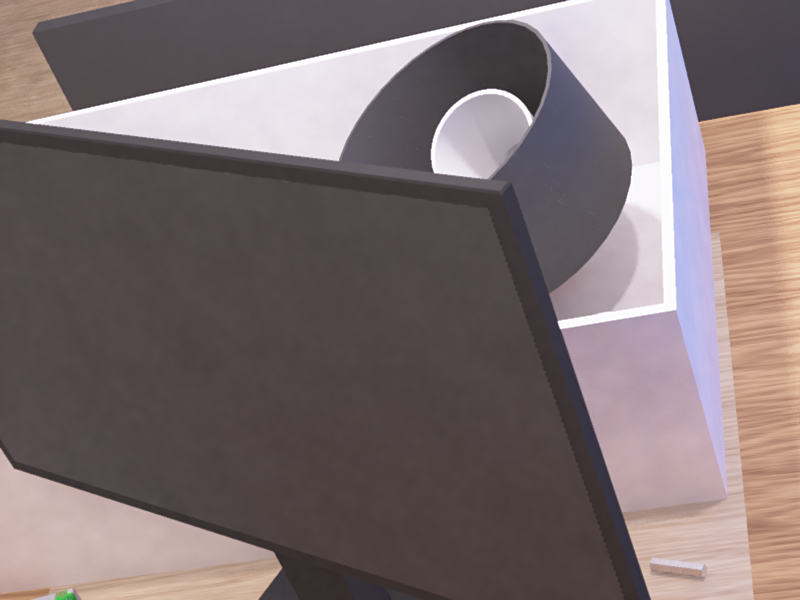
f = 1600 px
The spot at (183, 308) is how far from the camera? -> 821mm.
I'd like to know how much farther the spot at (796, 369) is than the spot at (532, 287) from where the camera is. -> 482mm.
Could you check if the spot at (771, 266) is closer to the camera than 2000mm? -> Yep.
